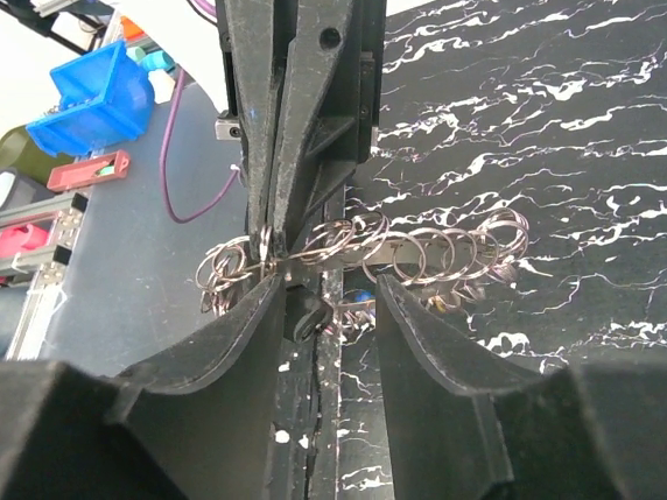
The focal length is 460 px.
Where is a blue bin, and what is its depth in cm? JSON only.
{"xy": [106, 104], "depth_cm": 80.7}
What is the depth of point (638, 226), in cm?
45.2
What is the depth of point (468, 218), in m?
0.531
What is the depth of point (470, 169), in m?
0.558
